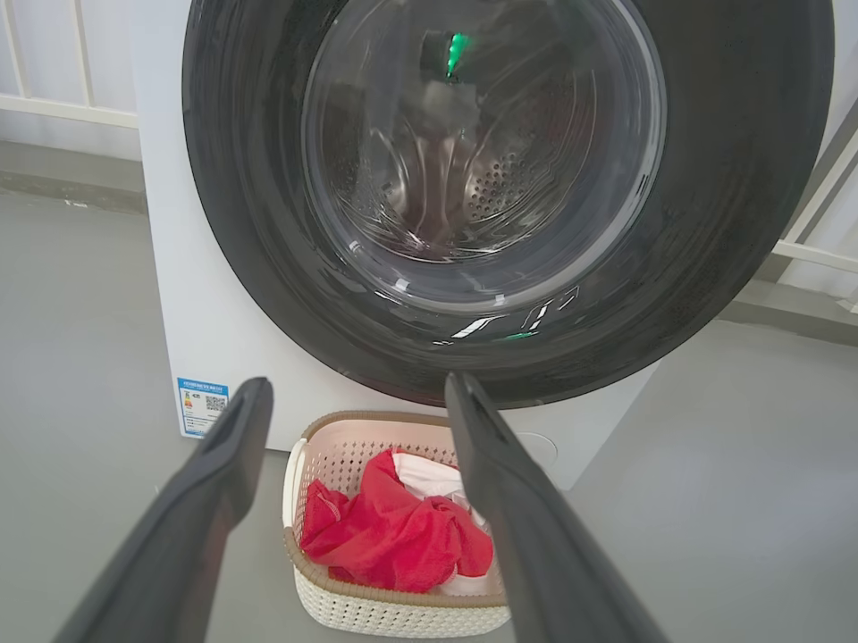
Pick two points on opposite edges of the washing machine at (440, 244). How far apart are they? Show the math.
Real size ≈ 58.3 cm
Edges: (153, 244), (771, 244)
Size in pixels = 771 − 153 = 618 px
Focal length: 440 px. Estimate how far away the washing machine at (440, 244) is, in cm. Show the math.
Depth = focal length × real size ÷ size in pixels = 440 × 58.3 ÷ 618 = 41.5 cm
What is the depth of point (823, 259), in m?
1.276
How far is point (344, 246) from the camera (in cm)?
46.3
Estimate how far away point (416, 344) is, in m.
0.501
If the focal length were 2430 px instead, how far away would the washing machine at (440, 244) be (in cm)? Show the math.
Depth = focal length × real size ÷ size in pixels = 2430 × 58.3 ÷ 618 = 229.2 cm
